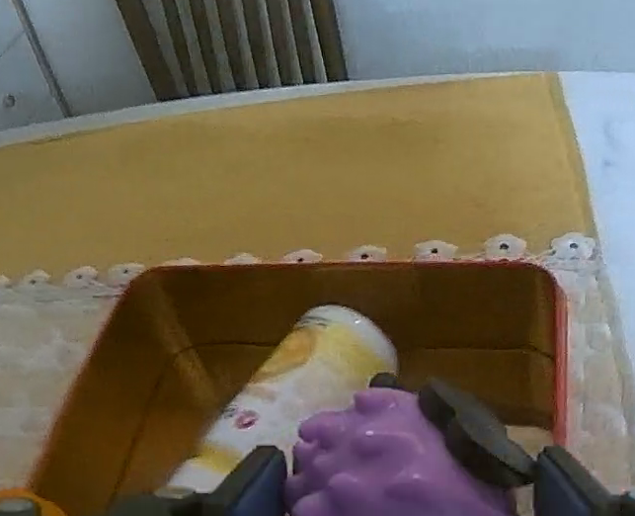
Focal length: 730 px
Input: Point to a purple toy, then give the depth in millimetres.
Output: (390, 505), 126 mm
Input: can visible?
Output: Yes.
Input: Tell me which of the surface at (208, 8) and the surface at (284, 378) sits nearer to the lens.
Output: surface at (284, 378)
